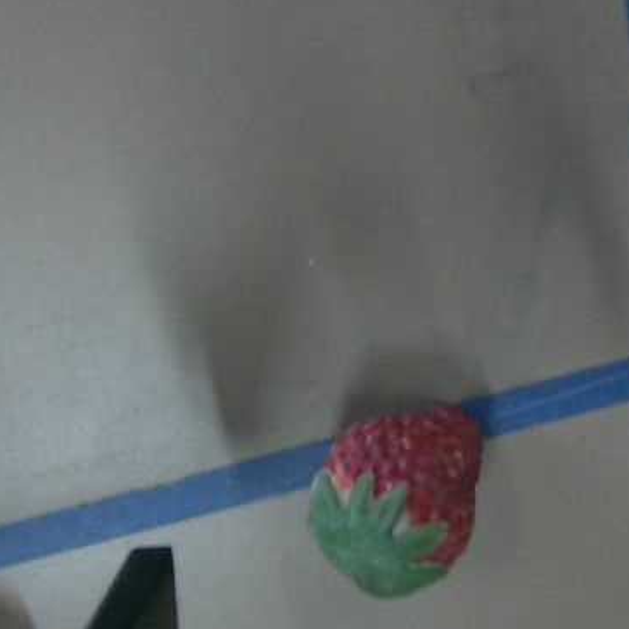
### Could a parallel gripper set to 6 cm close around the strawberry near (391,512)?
Yes

